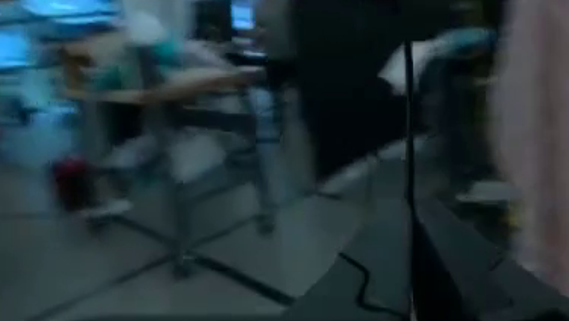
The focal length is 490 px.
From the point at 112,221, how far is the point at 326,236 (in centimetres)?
151.7

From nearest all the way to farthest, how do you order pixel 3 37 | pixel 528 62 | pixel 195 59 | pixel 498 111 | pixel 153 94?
pixel 528 62, pixel 498 111, pixel 153 94, pixel 195 59, pixel 3 37

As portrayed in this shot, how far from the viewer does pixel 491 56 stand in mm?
2394

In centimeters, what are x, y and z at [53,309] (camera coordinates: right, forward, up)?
(-107.3, 253.0, -70.0)

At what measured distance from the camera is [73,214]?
12.160 ft

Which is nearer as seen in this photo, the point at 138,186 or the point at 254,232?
the point at 254,232

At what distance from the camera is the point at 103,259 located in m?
2.965

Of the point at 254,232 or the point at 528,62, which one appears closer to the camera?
the point at 528,62

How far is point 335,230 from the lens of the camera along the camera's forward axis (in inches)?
112.55

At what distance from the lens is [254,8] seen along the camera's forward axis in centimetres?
363.1

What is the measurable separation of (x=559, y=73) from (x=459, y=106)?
7.169ft

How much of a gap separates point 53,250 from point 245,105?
4.772 feet

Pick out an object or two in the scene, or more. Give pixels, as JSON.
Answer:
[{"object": "thin dark stick", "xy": [409, 118]}]

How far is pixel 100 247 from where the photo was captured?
10.249 feet

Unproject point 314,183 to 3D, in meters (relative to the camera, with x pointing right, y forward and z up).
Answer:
(0.226, 3.614, -0.169)

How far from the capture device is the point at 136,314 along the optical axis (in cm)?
241.7

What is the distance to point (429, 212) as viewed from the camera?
0.300 ft

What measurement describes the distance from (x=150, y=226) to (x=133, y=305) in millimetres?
857
